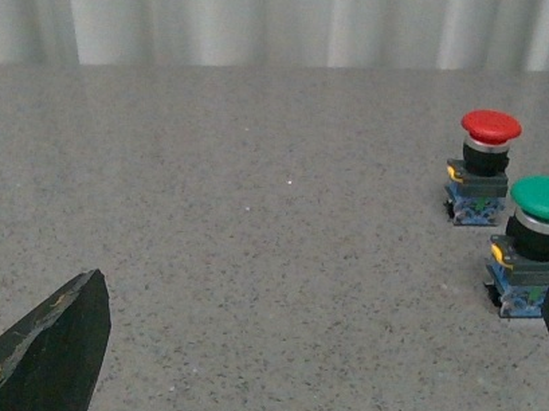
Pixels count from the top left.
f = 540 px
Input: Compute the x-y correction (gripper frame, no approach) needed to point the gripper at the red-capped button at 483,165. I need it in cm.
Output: Shift 13.6 centimeters to the right and 10.8 centimeters down.
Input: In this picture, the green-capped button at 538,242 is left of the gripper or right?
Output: Pretty sure it's right.
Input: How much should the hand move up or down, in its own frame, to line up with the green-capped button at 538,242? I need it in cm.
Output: You'd move 10.1 centimeters down.
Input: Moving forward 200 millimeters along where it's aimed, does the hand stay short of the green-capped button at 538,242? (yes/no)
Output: no
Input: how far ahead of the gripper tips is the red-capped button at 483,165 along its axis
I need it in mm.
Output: It's 236 millimeters.
